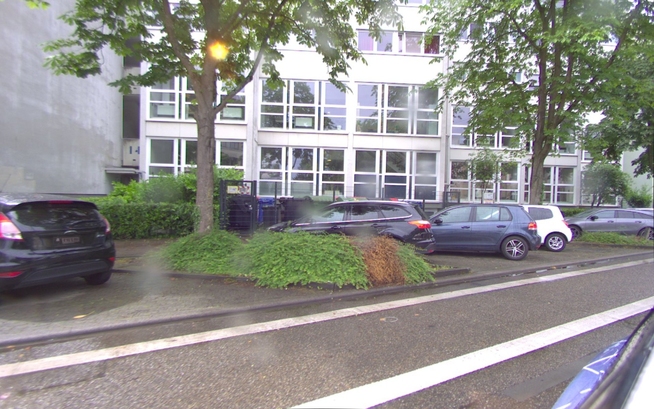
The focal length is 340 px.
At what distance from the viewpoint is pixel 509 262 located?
27.3ft

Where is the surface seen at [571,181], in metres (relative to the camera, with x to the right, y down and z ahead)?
(19.47, -1.40, 26.42)

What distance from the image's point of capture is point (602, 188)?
89.4ft

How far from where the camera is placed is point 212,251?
6.90 meters

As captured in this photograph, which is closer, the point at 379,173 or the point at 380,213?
the point at 380,213

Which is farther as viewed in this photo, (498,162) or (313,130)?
(498,162)

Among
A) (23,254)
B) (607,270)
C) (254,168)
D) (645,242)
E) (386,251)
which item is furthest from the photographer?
(254,168)

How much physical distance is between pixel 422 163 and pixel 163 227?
57.2ft

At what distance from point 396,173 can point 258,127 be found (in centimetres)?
836

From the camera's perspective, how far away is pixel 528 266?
311 inches

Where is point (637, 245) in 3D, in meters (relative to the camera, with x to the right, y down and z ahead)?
(11.20, 1.54, 12.01)

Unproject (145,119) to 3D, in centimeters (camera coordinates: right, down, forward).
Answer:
(-905, -397, 1727)

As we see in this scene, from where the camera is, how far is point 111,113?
17.3 m

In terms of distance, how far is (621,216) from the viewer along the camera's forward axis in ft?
47.3

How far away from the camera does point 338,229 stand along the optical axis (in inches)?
317

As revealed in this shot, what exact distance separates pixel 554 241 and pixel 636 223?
21.6ft

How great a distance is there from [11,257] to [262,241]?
11.9 ft

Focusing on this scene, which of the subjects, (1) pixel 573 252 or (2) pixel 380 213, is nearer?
(2) pixel 380 213

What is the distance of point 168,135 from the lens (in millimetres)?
17441

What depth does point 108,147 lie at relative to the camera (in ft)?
56.1

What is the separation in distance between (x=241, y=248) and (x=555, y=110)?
13881mm

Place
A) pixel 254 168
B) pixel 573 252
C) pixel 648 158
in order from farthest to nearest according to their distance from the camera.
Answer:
pixel 648 158 > pixel 254 168 > pixel 573 252

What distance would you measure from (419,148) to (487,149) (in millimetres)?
4256
